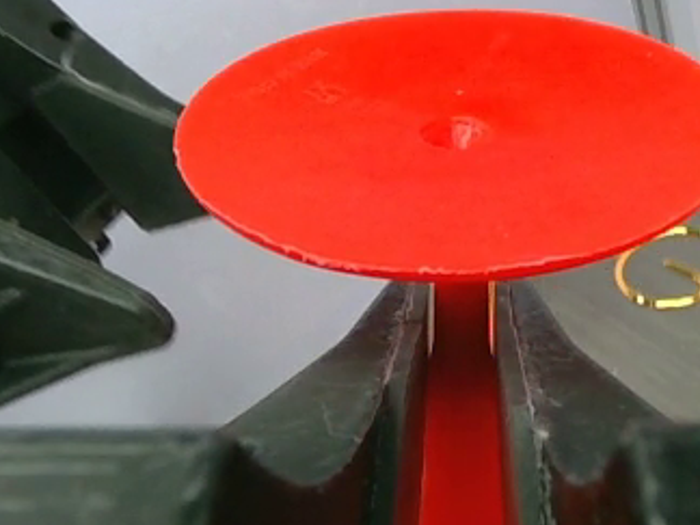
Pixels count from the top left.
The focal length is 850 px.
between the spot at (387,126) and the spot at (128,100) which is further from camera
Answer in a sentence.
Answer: Of the spot at (387,126) and the spot at (128,100), the camera is farther from the spot at (128,100).
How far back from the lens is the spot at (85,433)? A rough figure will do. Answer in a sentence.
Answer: From the viewpoint of this photo, the spot at (85,433) is 0.04 metres away.
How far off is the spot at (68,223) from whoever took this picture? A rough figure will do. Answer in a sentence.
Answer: The photo places the spot at (68,223) at a depth of 0.27 metres.
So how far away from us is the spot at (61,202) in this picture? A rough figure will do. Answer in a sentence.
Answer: From where the picture was taken, the spot at (61,202) is about 0.27 metres away.
